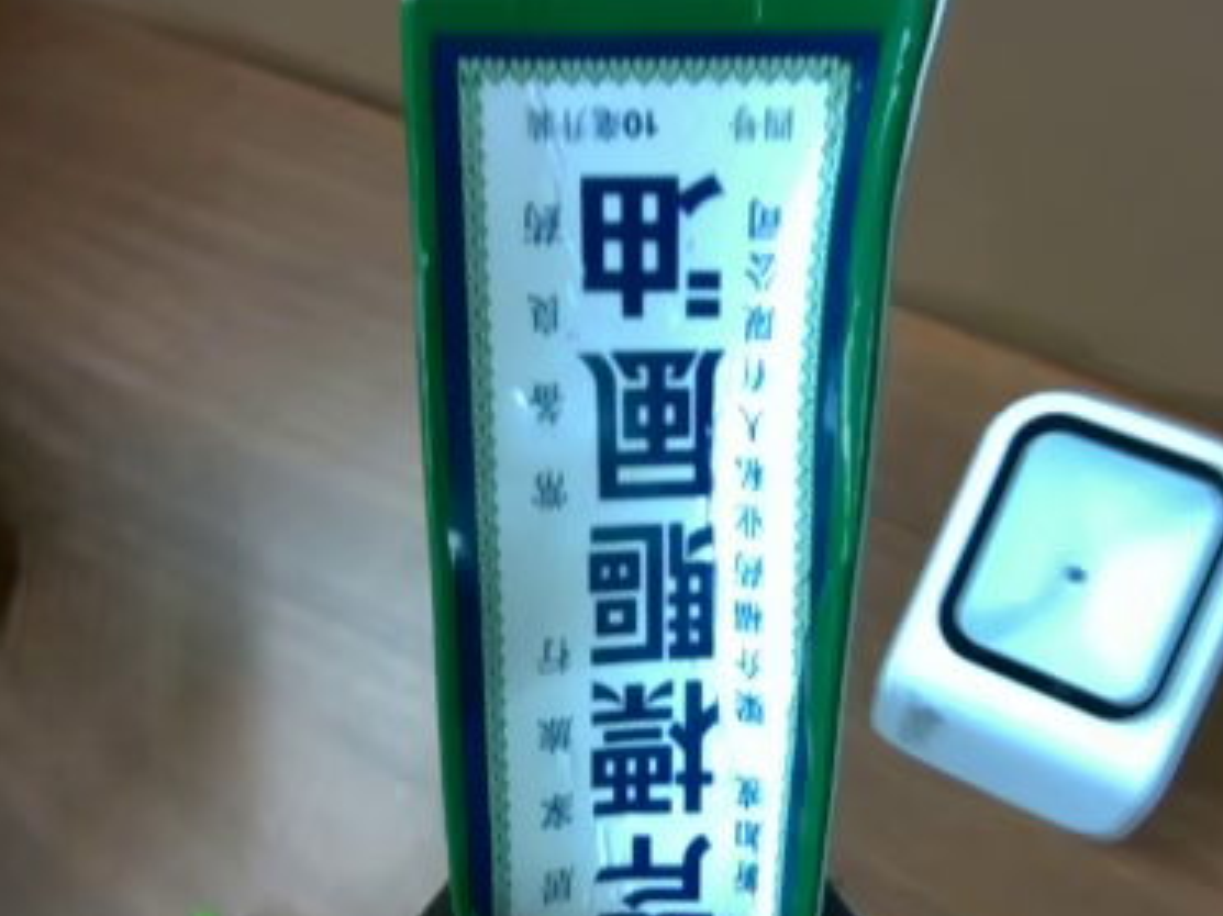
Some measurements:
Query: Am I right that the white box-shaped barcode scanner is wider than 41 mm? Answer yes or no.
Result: Yes.
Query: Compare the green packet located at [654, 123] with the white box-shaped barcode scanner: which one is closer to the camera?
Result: The green packet located at [654, 123] and the white box-shaped barcode scanner differ in depth, and the closer of them is the green packet.
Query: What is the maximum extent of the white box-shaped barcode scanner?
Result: In real life, the white box-shaped barcode scanner is about 137 mm long.
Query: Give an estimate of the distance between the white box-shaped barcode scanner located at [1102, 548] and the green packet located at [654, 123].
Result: The white box-shaped barcode scanner located at [1102, 548] and the green packet located at [654, 123] are 308 mm apart.
